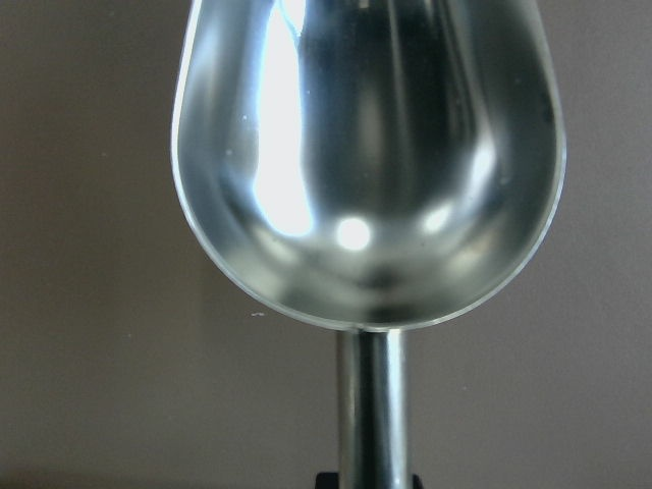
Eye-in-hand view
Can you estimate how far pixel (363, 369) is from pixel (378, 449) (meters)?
About 0.019 m.
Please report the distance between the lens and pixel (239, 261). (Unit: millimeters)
Maybe 121 mm.
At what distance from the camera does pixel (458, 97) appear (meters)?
Maybe 0.132 m.
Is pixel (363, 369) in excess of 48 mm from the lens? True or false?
True
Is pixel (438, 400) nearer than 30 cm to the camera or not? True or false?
True
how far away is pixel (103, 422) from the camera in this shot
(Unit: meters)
Somewhere near 0.217 m.
